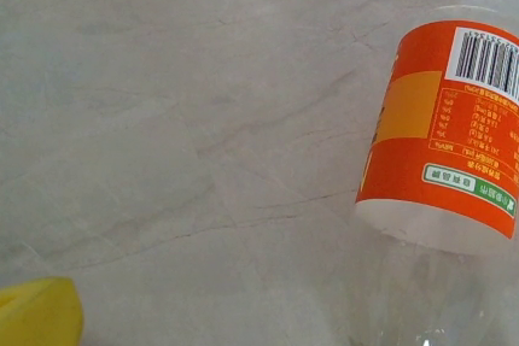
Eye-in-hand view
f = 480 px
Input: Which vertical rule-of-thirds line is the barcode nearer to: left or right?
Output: Right
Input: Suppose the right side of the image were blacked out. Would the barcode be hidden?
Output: Yes
